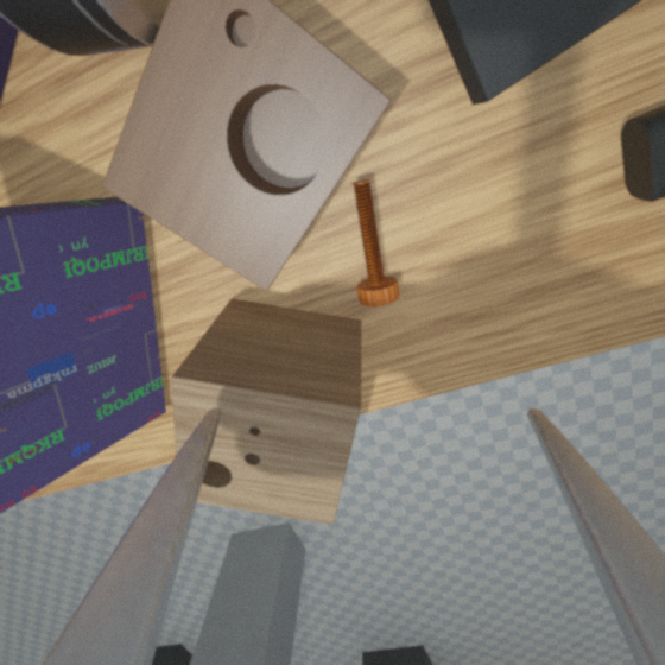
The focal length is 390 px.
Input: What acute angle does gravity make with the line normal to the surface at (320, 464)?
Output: 0°
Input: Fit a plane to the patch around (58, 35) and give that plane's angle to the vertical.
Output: 16°
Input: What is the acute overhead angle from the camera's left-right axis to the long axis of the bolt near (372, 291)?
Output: 79°
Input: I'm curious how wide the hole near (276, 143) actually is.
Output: 3 cm
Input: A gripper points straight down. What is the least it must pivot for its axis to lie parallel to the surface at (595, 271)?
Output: 90°
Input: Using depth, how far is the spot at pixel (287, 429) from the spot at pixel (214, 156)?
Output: 10 cm
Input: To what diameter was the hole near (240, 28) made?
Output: 1 cm
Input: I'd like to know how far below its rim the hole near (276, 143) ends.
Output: 2 cm
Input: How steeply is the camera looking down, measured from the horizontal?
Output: 62°
